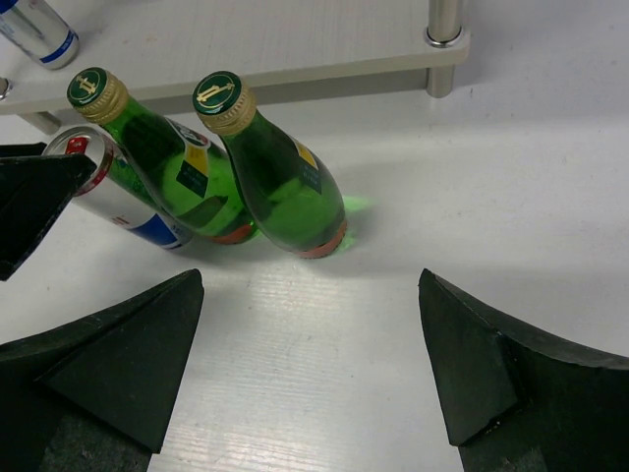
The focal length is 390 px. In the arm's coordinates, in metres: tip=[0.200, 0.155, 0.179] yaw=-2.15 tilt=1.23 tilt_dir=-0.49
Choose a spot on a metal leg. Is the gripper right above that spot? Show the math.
Metal leg: pixel (444, 20)
Going straight down, the gripper lands at: (372, 329)
Error right in the picture ≈ 0.074 m
Error up in the picture ≈ 0.216 m
Picture right, in the arm's axes = (cos(yaw), sin(yaw)) = (cos(-2.15), sin(-2.15)) = (-0.547, -0.837)
Picture up, in the arm's axes = (-sin(yaw), cos(yaw)) = (0.837, -0.547)
Move = error right × picture right + error up × picture up = 0.074 × (-0.547, -0.837) + 0.216 × (0.837, -0.547) = (0.140, -0.180) m
Goal = tip + move = (0.200, 0.155) + (0.140, -0.180) = (0.340, -0.025) m
Distance to move = √(0.140² + (-0.180)²) = 0.228 m
Lined up (within 0.02 m)? 0.228 ≥ 0.02, so no
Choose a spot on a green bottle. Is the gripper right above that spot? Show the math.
Green bottle: pixel (289, 192)
Going straight down, the gripper lands at: (372, 329)
Error right in the picture ≈ -0.032 m
Error up in the picture ≈ 0.071 m
Picture right, in the arm's axes = (cos(yaw), sin(yaw)) = (cos(-2.15), sin(-2.15)) = (-0.547, -0.837)
Picture up, in the arm's axes = (-sin(yaw), cos(yaw)) = (0.837, -0.547)
Move = error right × picture right + error up × picture up = -0.032 × (-0.547, -0.837) + 0.071 × (0.837, -0.547) = (0.077, -0.012) m
Goal = tip + move = (0.200, 0.155) + (0.077, -0.012) = (0.277, 0.143) m
Distance to move = √(0.077² + (-0.012)²) = 0.078 m
Lined up (within 0.02 m)? 0.078 ≥ 0.02, so no
